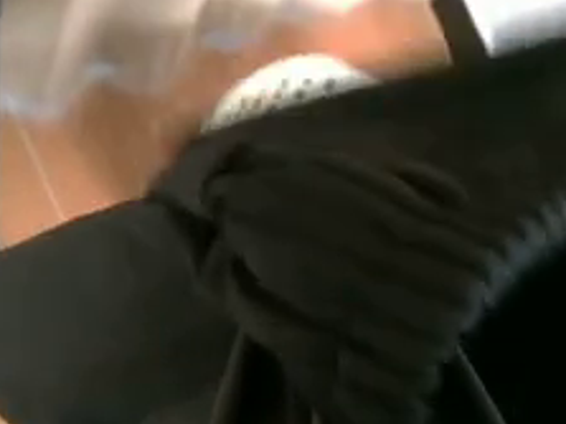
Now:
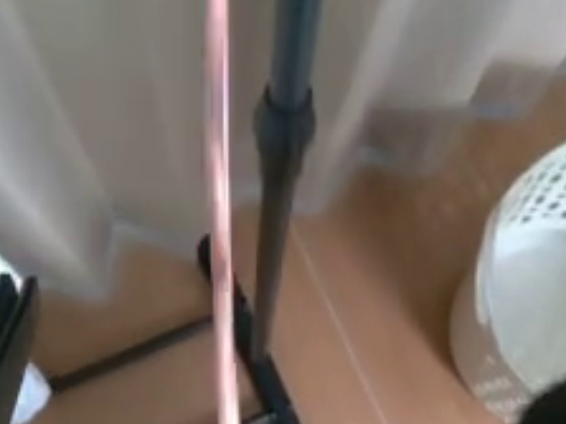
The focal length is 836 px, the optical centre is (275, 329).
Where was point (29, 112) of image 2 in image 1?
out of view
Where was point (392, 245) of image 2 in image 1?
[123, 160]
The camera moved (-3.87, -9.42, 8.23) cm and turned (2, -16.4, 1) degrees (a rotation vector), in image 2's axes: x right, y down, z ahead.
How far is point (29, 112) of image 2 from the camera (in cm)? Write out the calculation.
Match in image 1: out of view, so can't triangulate
Estimated depth ~ 76.4 cm
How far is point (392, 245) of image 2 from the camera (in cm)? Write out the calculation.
Match in image 1: (123, 160)
Lens distortion: small
Corrected for the turn = (123, 160) rotated by (-2, 16.4, -1) degrees = (362, 193)
Shift in y = 193 - 245 = -52 px
Pixels from centre = 193 - 329 = -136 px
Depth = (focal length * move down - pixels from centre * move ahead) / shift = (836 * (-9.42) - (-136) * 8.23) / (-52) = (-7875.12 - (-1119.28)) / (-52) = -6755.84 / (-52) = 129.9 cm
